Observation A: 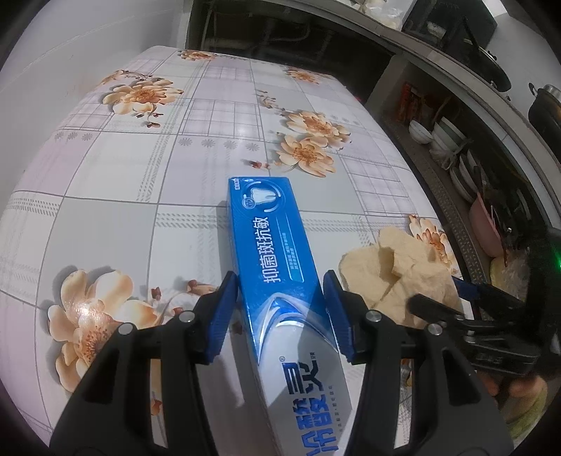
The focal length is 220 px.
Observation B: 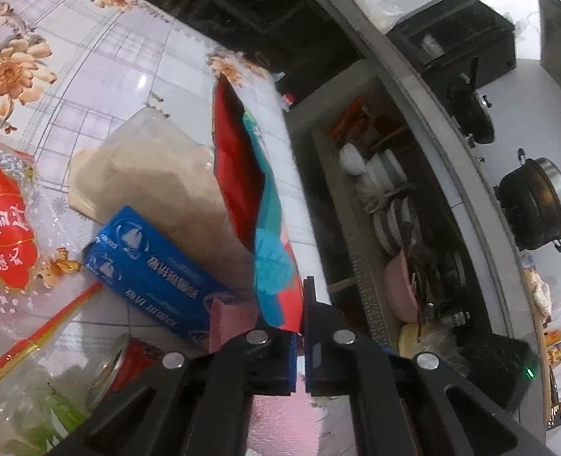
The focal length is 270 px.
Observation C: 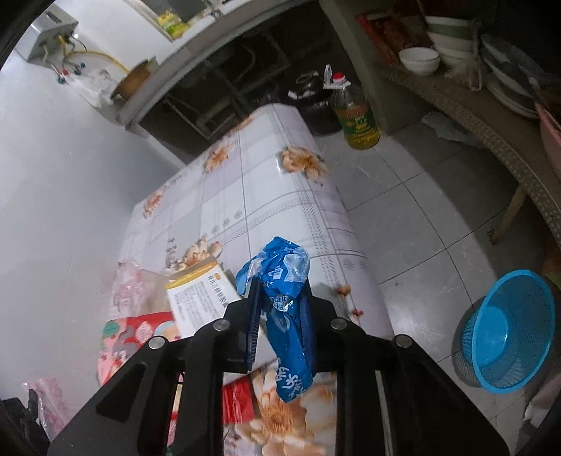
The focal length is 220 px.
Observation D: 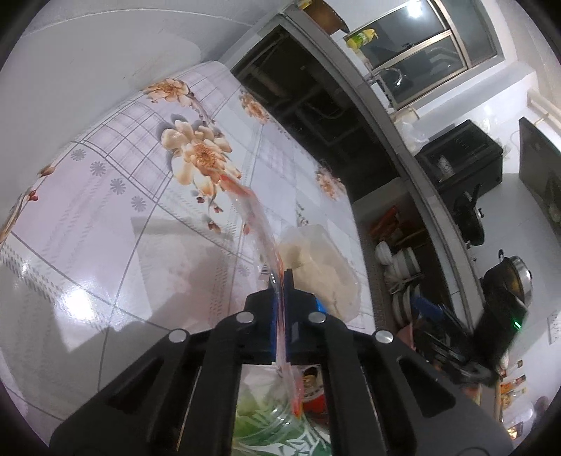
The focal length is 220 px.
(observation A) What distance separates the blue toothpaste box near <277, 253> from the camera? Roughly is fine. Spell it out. one hundred twenty-one millimetres
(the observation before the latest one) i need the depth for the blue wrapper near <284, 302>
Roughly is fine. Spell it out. one hundred four millimetres
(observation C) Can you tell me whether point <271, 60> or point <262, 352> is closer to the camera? point <262, 352>
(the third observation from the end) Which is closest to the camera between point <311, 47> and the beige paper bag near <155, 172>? the beige paper bag near <155, 172>
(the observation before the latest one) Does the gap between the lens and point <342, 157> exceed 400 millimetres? yes
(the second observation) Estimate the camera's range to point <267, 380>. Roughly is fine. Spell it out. sixty-eight millimetres
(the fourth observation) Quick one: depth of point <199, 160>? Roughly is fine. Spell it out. two hundred thirty-five millimetres
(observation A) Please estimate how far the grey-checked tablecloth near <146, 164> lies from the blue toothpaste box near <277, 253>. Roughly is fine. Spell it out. one hundred fifty-one millimetres
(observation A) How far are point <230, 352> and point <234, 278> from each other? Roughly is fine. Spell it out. fifty-one millimetres
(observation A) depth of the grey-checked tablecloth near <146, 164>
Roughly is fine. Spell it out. one hundred sixty-nine millimetres
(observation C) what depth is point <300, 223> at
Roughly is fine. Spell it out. two hundred forty-six millimetres
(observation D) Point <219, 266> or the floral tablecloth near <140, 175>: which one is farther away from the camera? point <219, 266>
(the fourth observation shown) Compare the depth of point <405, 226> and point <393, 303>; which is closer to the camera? point <393, 303>
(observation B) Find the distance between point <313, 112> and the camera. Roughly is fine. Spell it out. nine hundred ninety-six millimetres
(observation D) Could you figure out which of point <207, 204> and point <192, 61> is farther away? point <192, 61>
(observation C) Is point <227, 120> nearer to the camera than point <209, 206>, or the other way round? point <209, 206>
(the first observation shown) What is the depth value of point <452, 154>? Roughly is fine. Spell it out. six hundred seventy-two millimetres
